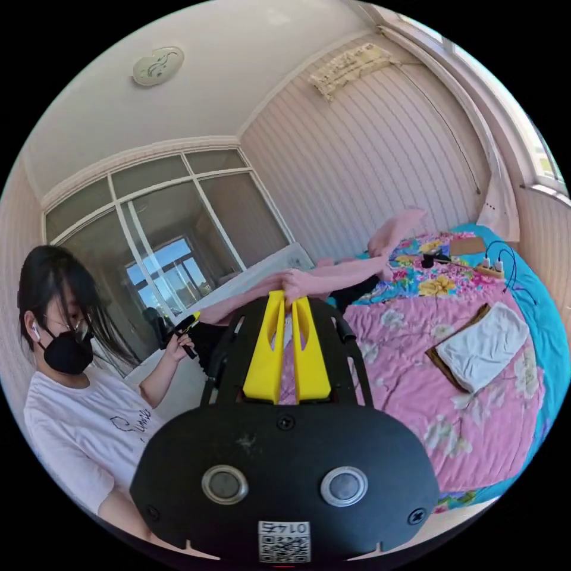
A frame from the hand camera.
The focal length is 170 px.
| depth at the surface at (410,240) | 1.38 metres |
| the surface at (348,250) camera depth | 1.98 metres |
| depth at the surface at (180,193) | 1.53 metres |
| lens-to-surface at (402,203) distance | 1.27 metres |
